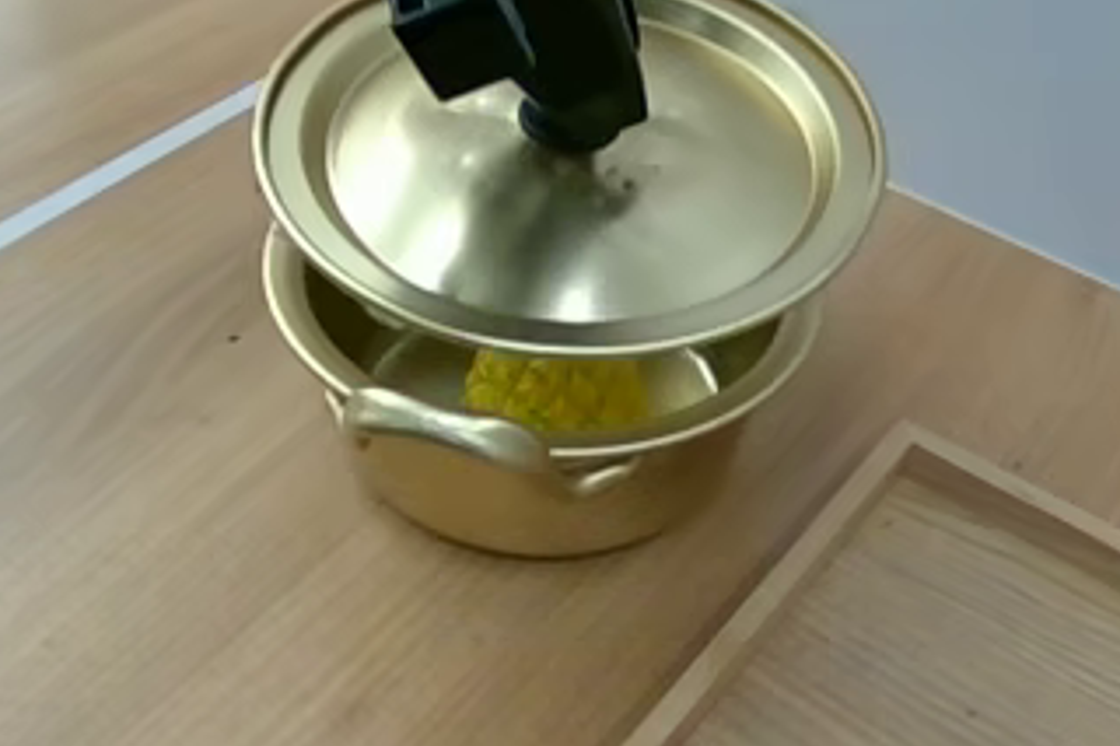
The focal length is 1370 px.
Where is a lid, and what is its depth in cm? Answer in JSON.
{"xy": [680, 236], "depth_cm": 36.4}
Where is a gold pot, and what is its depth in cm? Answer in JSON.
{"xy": [540, 492], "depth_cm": 37.4}
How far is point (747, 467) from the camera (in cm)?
45.6
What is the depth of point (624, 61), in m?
0.34
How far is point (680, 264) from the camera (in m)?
0.36
